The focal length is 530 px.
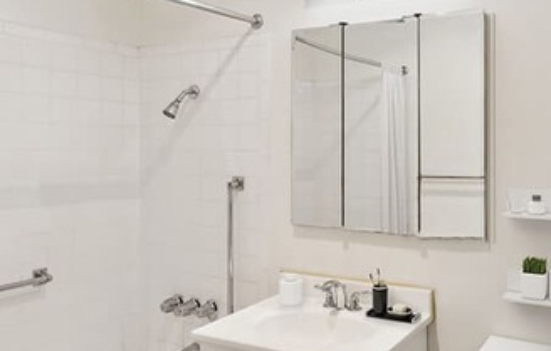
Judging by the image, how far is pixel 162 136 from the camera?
8.78 ft

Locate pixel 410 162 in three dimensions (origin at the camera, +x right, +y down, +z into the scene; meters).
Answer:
(0.50, -0.05, 1.89)

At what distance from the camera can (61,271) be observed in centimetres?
246

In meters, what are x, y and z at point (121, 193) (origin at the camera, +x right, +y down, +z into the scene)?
(-0.71, 0.10, 2.69)

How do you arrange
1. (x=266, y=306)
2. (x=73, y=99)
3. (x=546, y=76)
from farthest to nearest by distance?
(x=73, y=99)
(x=266, y=306)
(x=546, y=76)

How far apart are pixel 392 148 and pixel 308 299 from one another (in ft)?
2.29

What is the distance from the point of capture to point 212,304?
2.42 meters

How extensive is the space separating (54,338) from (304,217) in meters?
1.20

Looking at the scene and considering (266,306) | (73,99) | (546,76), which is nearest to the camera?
(546,76)

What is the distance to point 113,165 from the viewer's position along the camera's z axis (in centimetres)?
267

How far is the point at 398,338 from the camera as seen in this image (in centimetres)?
165

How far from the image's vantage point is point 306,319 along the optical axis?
1986mm

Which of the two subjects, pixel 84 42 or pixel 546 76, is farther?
pixel 84 42

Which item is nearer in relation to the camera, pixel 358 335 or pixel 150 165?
pixel 358 335

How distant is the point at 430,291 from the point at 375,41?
3.13 ft

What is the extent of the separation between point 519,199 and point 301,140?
2.98 ft

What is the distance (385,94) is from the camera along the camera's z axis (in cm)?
195

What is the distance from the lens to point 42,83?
242cm

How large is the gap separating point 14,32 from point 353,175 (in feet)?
4.74

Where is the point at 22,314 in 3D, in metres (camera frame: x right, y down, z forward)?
(-1.00, 0.57, 2.33)

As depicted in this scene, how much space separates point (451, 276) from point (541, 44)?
0.85 meters

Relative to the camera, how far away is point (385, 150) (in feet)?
6.44

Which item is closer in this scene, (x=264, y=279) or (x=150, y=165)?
(x=264, y=279)
